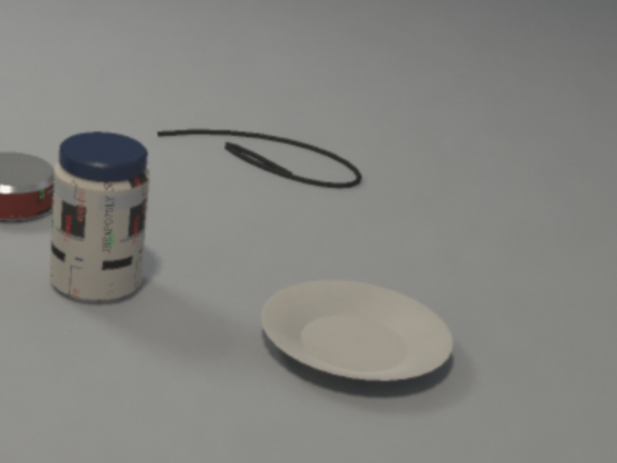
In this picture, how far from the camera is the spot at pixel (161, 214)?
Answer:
It's roughly 43.7 inches from the lens.
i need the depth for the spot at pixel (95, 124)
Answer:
Its depth is about 50.7 inches.
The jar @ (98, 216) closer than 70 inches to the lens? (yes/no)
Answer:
yes
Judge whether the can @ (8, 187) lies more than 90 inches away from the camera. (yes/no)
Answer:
no
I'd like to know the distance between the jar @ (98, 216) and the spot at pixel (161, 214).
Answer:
About 7.9 inches apart.
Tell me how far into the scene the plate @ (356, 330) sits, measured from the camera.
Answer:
Somewhere near 37.7 inches.
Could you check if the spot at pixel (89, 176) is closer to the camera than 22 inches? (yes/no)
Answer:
no
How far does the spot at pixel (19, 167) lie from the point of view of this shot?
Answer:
Maybe 42.4 inches.
